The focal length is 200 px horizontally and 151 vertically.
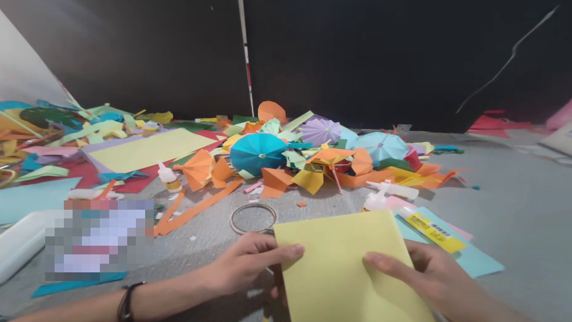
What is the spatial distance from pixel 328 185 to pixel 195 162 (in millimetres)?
302

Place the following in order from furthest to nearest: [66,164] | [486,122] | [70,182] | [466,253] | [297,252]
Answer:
[486,122] → [66,164] → [70,182] → [466,253] → [297,252]

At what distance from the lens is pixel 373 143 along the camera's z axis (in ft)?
1.832

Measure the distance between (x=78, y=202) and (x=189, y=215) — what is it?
248mm

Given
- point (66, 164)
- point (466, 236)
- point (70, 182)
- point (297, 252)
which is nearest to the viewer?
point (297, 252)

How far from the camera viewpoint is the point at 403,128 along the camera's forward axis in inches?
32.26

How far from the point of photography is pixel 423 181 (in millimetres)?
482

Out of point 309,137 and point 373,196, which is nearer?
point 373,196

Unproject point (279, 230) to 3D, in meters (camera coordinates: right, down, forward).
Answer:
(-0.009, 0.114, 0.237)

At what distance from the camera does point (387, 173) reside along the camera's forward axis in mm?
471

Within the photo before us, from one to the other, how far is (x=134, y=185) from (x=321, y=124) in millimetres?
515

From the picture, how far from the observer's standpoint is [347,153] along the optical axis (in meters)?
0.418

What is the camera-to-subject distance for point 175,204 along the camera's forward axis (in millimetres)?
390

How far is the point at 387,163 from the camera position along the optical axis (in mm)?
475

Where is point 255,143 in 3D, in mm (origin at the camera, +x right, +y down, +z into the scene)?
(-71, -52, 461)

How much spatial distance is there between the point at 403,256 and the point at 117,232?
1.396 feet

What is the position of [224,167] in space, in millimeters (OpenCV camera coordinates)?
(-136, 19, 434)

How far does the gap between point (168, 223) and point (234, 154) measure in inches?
8.91

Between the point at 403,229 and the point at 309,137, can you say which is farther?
the point at 309,137

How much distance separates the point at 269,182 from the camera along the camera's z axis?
44.5 cm

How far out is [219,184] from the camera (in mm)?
432

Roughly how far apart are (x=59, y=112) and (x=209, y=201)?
76.9 cm

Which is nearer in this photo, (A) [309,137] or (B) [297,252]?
(B) [297,252]
